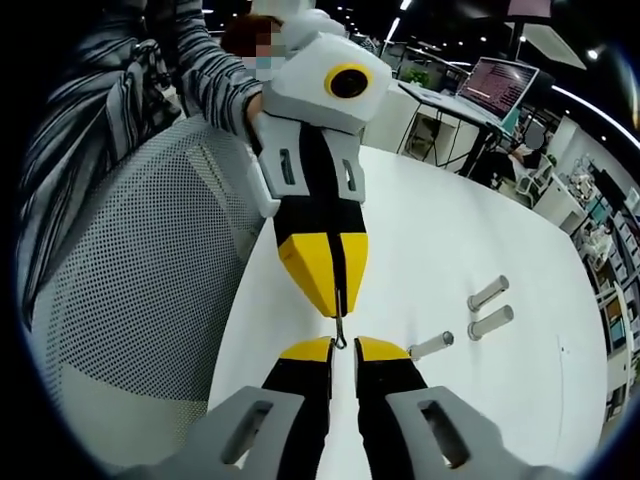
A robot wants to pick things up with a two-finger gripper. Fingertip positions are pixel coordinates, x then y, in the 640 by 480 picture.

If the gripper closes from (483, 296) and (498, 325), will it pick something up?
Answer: No

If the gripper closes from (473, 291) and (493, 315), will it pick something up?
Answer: No

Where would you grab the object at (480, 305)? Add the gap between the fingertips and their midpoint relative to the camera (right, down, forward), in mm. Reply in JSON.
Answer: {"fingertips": [[481, 279], [496, 306]], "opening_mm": 43, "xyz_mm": [200, 63, 210]}

